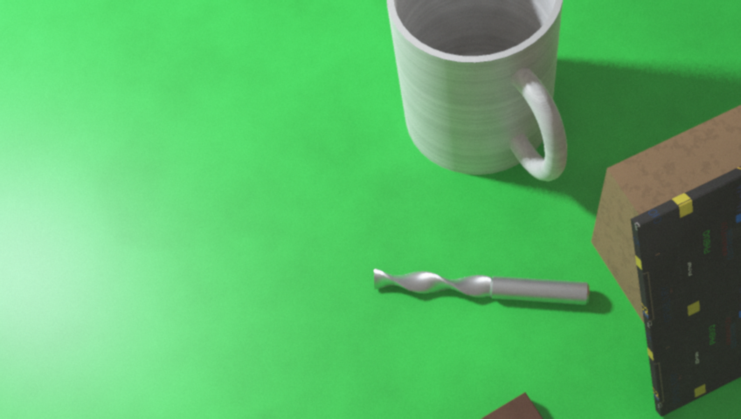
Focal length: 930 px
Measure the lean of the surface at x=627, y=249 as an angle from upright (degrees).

0 deg.

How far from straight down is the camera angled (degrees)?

28 deg.

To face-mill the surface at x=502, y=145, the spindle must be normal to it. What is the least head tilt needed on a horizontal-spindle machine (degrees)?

0 deg.

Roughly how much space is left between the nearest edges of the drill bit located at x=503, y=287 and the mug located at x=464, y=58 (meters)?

0.047 m.

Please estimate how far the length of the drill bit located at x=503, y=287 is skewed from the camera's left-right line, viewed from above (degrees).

7 deg.

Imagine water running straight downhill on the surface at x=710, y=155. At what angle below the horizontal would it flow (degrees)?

0 deg.

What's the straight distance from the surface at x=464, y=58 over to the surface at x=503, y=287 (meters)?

0.115 m.

